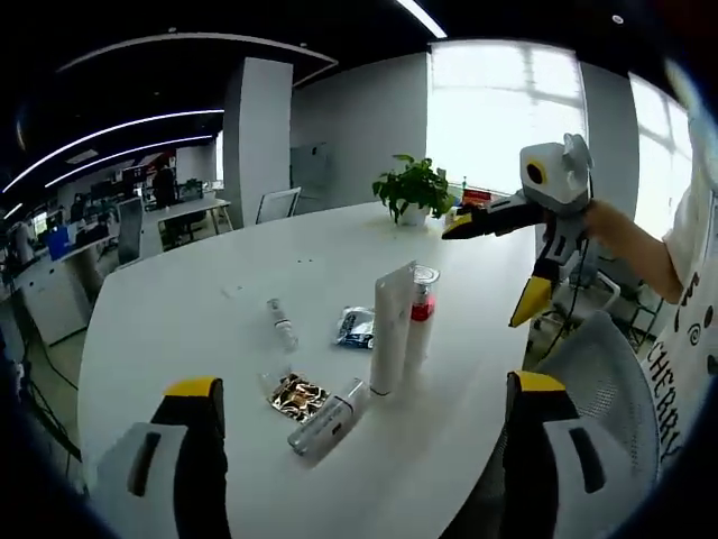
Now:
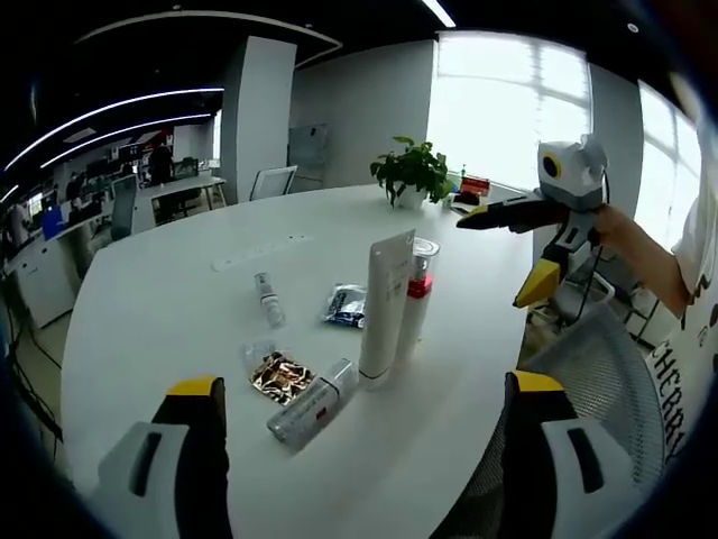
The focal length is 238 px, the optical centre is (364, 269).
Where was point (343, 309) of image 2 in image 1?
[353, 331]
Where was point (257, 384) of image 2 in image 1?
[276, 404]
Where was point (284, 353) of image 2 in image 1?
[300, 374]
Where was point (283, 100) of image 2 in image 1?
[283, 120]
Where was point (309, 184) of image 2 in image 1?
[313, 205]
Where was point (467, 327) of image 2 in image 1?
[471, 342]
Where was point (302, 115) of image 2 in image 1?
[302, 134]
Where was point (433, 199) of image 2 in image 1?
[436, 214]
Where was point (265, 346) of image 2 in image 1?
[281, 368]
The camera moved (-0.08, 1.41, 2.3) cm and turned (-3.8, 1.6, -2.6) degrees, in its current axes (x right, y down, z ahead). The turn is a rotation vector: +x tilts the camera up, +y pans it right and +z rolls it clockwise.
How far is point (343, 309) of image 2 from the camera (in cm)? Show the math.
In image 1: (353, 331)
Lens distortion: small
With the camera's turn undone = (353, 331) rotated by (3.8, -1.6, 2.6) degrees = (344, 314)
Parallax in y = 314 − 309 = 5 px, too small to triangulate
Depth by eye ≈ 38.1 cm
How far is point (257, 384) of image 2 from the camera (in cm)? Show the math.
In image 1: (276, 404)
Lens distortion: too large to triangulate
Depth by eye ≈ 23.9 cm
